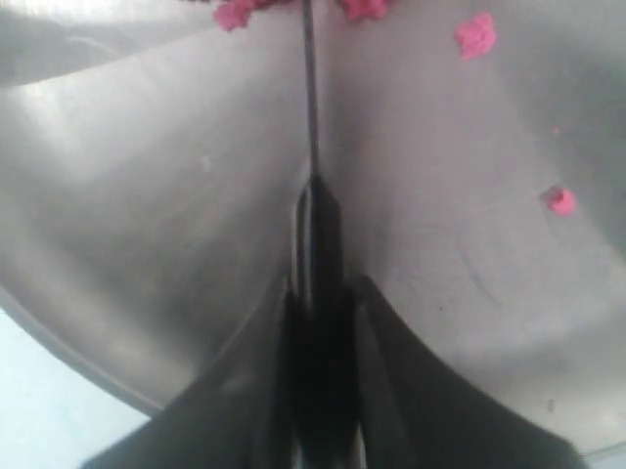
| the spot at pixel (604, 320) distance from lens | 0.132 m |
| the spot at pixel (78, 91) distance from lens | 0.119 m |
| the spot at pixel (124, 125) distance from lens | 0.121 m |
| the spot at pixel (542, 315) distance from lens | 0.133 m |
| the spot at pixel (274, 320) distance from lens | 0.098 m |
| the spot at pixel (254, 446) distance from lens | 0.063 m |
